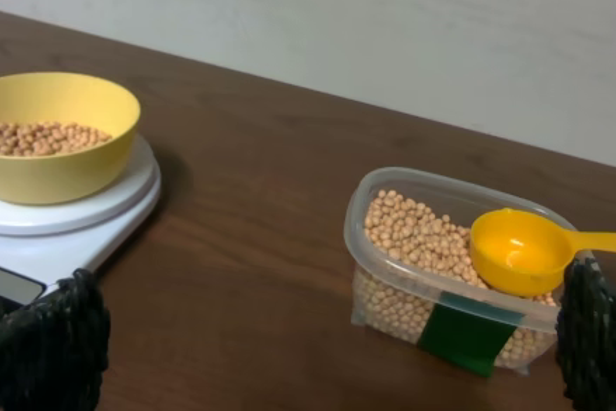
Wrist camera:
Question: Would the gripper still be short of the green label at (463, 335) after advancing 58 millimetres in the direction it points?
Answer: Yes

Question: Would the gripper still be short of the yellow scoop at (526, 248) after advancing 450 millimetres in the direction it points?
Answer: No

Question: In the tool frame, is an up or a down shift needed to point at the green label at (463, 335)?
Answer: Down

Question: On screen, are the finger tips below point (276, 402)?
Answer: No

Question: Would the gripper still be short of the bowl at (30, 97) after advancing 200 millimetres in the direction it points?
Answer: Yes

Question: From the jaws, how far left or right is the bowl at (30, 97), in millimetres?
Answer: 221 millimetres to the left

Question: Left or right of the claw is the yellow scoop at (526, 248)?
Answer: Right

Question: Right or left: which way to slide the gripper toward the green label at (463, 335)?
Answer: Right

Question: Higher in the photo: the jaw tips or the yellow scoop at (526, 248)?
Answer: The yellow scoop at (526, 248)

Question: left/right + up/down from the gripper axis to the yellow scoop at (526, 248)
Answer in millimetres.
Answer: 138 millimetres to the right, 116 millimetres down

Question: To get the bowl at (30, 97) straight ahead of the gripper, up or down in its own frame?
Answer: Down

